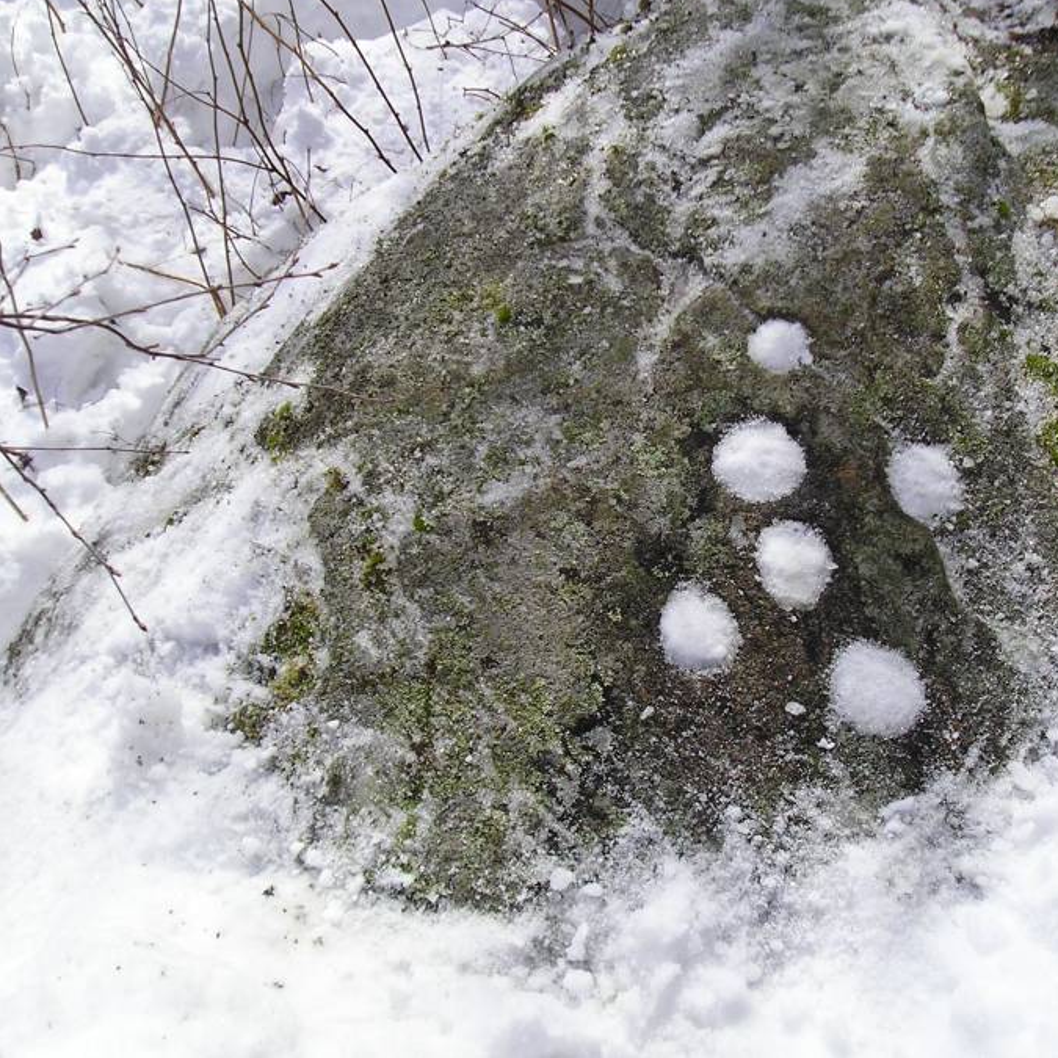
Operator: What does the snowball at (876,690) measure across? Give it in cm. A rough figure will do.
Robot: 9 cm
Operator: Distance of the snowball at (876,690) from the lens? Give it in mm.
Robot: 1024 mm
